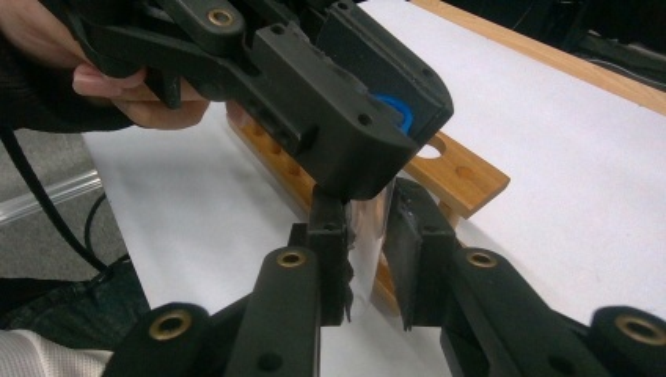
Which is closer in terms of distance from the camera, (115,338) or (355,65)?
(355,65)

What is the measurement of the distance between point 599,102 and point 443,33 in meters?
0.216

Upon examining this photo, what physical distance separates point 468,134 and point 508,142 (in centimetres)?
3.7

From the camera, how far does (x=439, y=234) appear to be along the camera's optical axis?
0.073 metres

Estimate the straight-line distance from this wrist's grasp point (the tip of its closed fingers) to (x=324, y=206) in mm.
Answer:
32

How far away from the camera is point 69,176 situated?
3.865 ft

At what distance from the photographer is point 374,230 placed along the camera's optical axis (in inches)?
3.48

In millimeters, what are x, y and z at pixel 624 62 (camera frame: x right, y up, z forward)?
(1411, 608, 1638)

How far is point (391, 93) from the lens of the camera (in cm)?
9.0

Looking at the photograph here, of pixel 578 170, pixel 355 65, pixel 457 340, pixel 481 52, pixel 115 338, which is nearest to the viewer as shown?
pixel 457 340

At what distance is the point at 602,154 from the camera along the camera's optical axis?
1.052 feet

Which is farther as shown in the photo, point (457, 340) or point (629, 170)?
point (629, 170)

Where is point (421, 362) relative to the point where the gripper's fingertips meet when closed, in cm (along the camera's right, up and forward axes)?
(4.4, -9.6, 8.7)

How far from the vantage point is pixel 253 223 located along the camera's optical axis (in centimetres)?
26.4

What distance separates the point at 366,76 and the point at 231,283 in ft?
0.604

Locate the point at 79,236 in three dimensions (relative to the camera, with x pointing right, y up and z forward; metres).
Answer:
(-0.771, -0.148, 1.033)

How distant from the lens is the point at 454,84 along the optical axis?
1.311 feet

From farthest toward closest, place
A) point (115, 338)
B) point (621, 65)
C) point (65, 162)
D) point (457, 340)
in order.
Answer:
point (621, 65)
point (65, 162)
point (115, 338)
point (457, 340)

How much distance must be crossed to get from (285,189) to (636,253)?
27.0cm

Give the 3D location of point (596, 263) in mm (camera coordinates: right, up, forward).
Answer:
(190, -54, 243)

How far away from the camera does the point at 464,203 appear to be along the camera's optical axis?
0.169 metres

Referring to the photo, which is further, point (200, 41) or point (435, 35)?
point (435, 35)

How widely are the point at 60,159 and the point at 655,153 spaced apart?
5.213ft

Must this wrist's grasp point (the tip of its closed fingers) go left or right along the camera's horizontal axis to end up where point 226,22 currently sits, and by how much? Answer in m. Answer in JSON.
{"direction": "left", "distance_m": 0.033}

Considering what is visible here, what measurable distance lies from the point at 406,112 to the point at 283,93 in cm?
3.2

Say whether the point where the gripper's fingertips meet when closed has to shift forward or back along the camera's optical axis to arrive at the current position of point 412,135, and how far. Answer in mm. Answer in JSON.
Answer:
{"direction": "back", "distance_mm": 23}

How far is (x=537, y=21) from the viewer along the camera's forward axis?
138.2 centimetres
